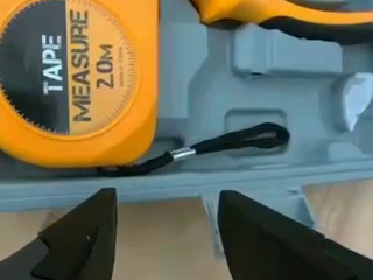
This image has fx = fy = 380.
The yellow tape measure near column 61, row 65 is the target. How far do I shift sideways and vertically to align? Answer in cm.
3.3 cm left, 3.8 cm up.
how far till the fingertips are even with the yellow tape measure near column 61, row 65
Answer in cm.
1.4 cm.
